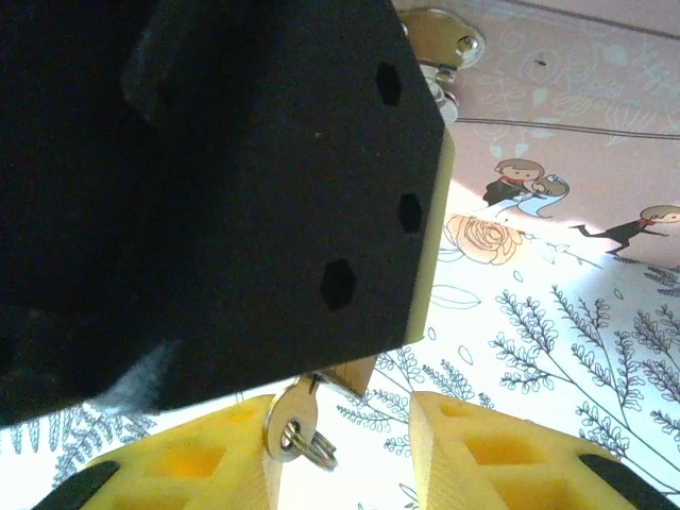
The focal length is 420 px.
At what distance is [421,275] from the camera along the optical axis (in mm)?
60

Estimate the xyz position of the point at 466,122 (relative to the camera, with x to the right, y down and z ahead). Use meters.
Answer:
(0.036, -0.038, 0.118)

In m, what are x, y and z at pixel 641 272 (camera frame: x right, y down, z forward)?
(0.114, 0.007, 0.156)

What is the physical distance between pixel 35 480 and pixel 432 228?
0.450 ft

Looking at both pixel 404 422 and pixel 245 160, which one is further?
pixel 404 422

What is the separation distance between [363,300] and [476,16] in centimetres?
7.6

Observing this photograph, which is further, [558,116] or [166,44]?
[558,116]

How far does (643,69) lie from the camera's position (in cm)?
9.4

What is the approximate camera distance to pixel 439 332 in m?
0.143

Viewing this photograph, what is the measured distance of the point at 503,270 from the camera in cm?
15.4

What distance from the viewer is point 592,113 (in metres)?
0.106

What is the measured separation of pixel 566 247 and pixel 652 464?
0.076m

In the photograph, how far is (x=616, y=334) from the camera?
0.146 metres

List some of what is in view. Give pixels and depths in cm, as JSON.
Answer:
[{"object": "key", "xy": [285, 425], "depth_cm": 7.7}, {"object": "padlock", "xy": [349, 374], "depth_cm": 8.3}]

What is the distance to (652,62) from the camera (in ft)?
0.303

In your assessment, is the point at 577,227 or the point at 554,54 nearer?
the point at 554,54

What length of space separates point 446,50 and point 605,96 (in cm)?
4.1

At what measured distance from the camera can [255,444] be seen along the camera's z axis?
2.68 inches
